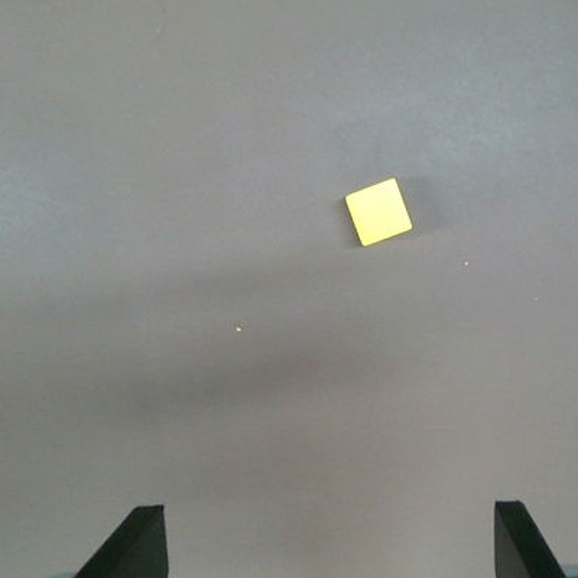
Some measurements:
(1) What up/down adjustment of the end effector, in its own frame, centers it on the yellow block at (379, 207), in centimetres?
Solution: It's 11.3 cm up.
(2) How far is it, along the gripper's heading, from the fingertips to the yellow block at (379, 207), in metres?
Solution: 0.366 m forward.
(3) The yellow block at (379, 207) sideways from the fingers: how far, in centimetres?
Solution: Around 2.5 cm right.
